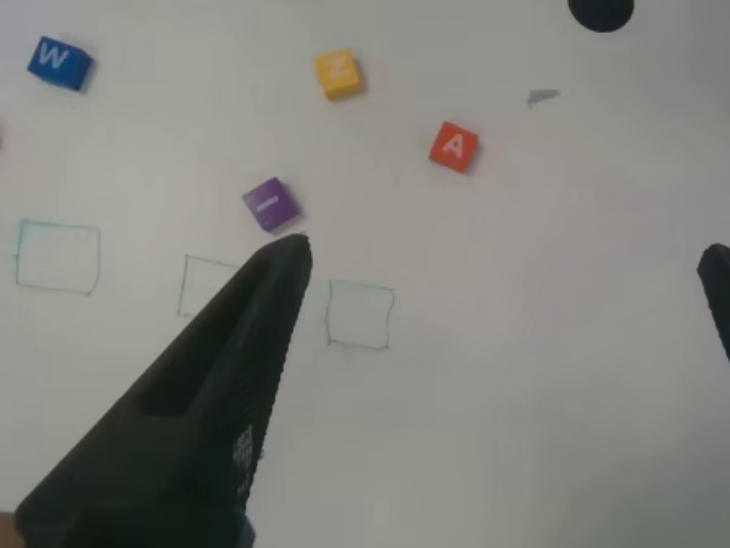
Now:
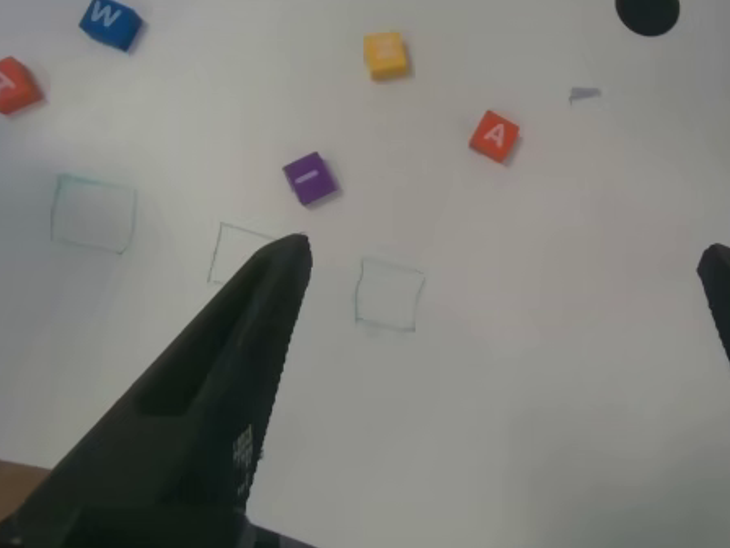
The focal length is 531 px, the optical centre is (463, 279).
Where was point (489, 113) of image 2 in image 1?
[446, 124]
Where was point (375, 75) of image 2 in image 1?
[328, 96]
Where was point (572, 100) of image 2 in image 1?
[531, 103]
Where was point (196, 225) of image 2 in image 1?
[161, 260]
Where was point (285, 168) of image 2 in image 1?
[245, 196]
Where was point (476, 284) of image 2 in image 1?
[447, 297]
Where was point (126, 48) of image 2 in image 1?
[78, 87]
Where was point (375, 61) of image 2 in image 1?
[327, 81]
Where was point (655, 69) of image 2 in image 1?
[614, 65]
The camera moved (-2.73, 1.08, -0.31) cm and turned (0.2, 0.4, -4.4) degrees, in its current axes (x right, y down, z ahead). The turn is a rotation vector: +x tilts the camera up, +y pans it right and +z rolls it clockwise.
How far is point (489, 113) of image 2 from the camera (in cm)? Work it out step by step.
Match in image 1: (446, 124)
Lens distortion: small
Without the rotation = (446, 124) rotated by (-0.2, -0.4, 4.4) degrees = (454, 125)
Shift in x = 454 - 489 = -35 px
Pixels from centre = 454 - 463 = -9 px
Depth = (focal length * move right - pixels from centre * move ahead) / shift = (531 * (-2.73) - (-9) * (-0.31)) / (-35) = (-1449.63 - 2.79) / (-35) = -1452.42 / (-35) = 41.5 cm
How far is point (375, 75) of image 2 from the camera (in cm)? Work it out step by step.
Match in image 1: (328, 96)
Lens distortion: small
Without the rotation = (328, 96) rotated by (-0.2, -0.4, 4.4) degrees = (339, 88)
Shift in x = 339 - 375 = -36 px
Pixels from centre = 339 - 463 = -124 px
Depth = (focal length * move right - pixels from centre * move ahead) / shift = (531 * (-2.73) - (-124) * (-0.31)) / (-36) = (-1449.63 - 38.44) / (-36) = -1488.07 / (-36) = 41.3 cm
